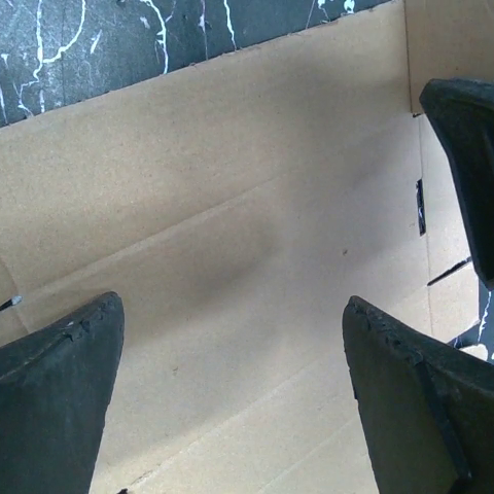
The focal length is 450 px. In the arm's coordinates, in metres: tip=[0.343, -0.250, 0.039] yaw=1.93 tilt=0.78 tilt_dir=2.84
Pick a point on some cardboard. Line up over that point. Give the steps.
Cardboard: at (205, 192)
Going straight down, the gripper lands at: (202, 284)
Gap right in the picture: about 0.002 m
Gap up in the picture: about 0.033 m
Picture right, in the arm's axes = (cos(yaw), sin(yaw)) = (cos(1.93), sin(1.93)) = (-0.352, 0.936)
Picture up, in the arm's axes = (-sin(yaw), cos(yaw)) = (-0.936, -0.352)
Move = gap right * picture right + gap up * picture up = 0.002 * (-0.352, 0.936) + 0.033 * (-0.936, -0.352) = (-0.032, -0.010) m
Goal = tip + move = (0.343, -0.250) + (-0.032, -0.010) = (0.311, -0.260) m
Length of the move = sqrt((-0.032)^2 + (-0.010)^2) = 0.034 m
Lined up before moving (within 0.02 m)? 0.034 >= 0.02, so no
